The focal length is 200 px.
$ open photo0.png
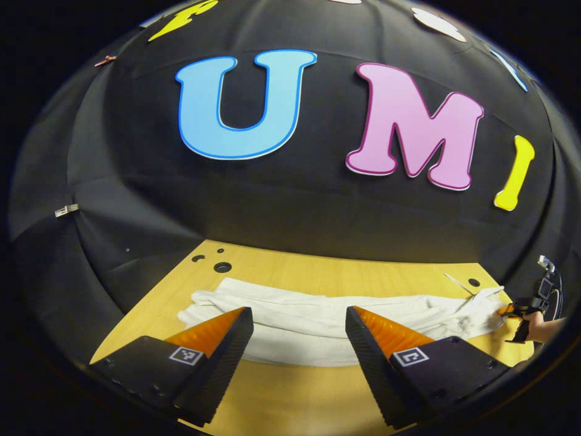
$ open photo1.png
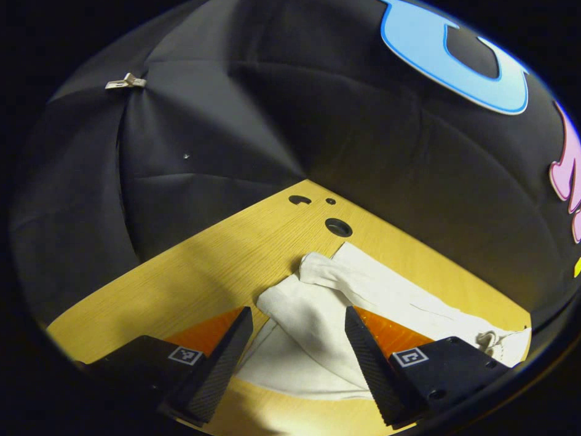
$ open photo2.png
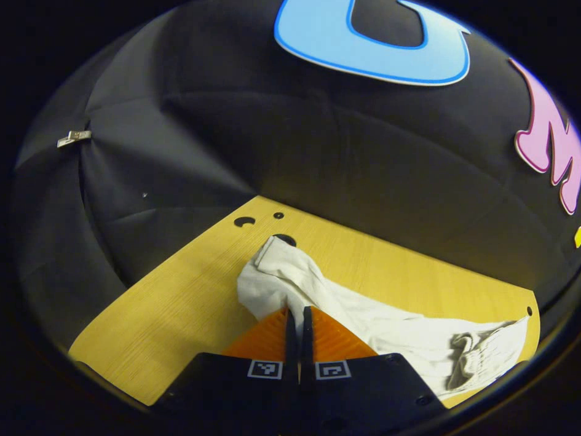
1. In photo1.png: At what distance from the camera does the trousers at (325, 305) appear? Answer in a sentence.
The trousers at (325, 305) have a depth from the camera of 19.8 centimeters.
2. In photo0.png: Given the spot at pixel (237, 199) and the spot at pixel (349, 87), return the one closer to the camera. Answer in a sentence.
For the spot at pixel (237, 199) versus the spot at pixel (349, 87), closer to the camera is the spot at pixel (349, 87).
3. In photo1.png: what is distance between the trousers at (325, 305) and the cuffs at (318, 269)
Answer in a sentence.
Measured in 3D, the distance from the trousers at (325, 305) to the cuffs at (318, 269) is 4.8 centimeters.
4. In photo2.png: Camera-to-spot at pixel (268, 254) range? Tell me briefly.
The spot at pixel (268, 254) sits 18.7 centimeters from the camera.
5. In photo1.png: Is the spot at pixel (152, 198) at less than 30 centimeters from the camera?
no
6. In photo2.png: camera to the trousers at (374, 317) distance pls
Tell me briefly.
The depth at the trousers at (374, 317) is 23.7 centimeters.
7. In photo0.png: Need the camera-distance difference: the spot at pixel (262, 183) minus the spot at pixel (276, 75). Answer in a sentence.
The distance from the camera to the spot at pixel (262, 183) exceeds that to the spot at pixel (276, 75) by 15.2 centimeters.
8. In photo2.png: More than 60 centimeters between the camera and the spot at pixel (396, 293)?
no
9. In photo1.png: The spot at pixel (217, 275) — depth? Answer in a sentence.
Measured from the camera, the spot at pixel (217, 275) is 19.5 centimeters away.
